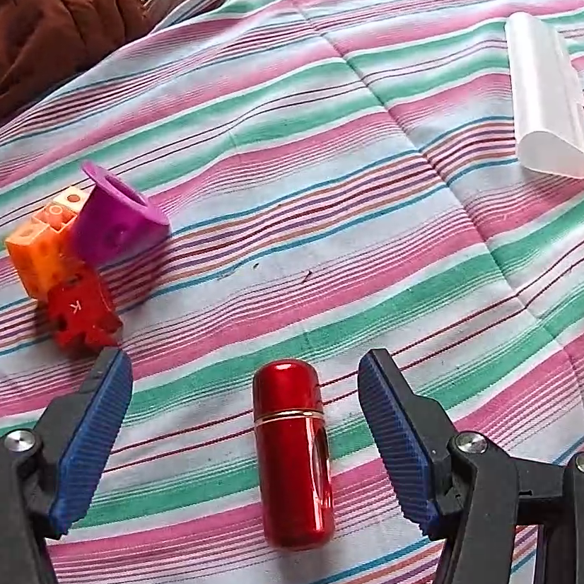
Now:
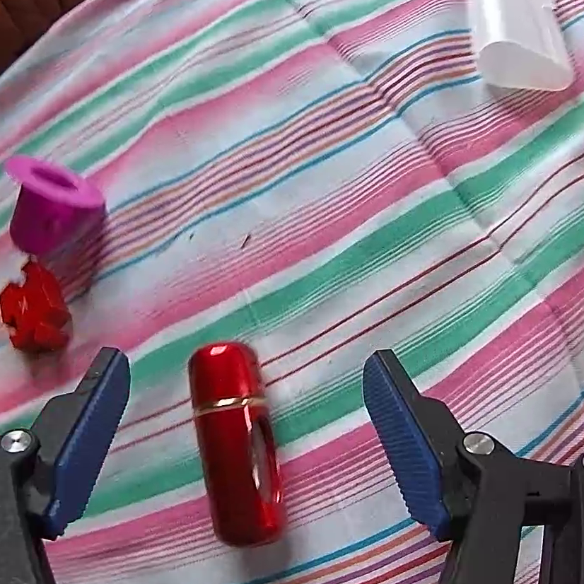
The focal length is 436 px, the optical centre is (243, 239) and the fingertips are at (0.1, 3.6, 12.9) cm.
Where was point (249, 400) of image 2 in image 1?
[311, 413]
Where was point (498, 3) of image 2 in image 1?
[538, 96]
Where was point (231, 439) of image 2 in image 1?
[292, 448]
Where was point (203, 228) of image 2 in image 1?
[266, 260]
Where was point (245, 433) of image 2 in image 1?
[306, 443]
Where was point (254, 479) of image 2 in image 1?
[311, 487]
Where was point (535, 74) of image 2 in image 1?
[564, 162]
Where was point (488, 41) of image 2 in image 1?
[528, 129]
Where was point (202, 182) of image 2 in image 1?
[267, 220]
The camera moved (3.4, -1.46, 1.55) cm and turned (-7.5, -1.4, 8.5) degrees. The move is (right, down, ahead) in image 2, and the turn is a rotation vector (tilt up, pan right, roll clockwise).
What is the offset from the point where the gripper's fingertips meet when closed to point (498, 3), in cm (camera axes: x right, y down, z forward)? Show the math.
Match in image 1: (538, 96)
Lens distortion: too large to triangulate
Depth by eye ≈ 17.1 cm
Right of the camera ≈ 13.1 cm
Down from the camera ≈ -12.1 cm
Offset = (right, down, depth) − fingertips = (13.1, -12.1, 17.1) − (0.1, 3.6, 12.9) = (13.0, -15.7, 4.2) cm
Between the fingers? no
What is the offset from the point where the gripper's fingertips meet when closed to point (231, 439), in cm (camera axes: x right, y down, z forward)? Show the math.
Match in image 1: (292, 448)
Lens distortion: too large to triangulate
Depth by eye ≈ 13.0 cm
Right of the camera ≈ -0.4 cm
Down from the camera ≈ 6.5 cm
Offset = (right, down, depth) − fingertips = (-0.4, 6.5, 13.0) − (0.1, 3.6, 12.9) = (-0.5, 2.9, 0.1) cm
Between the fingers? no
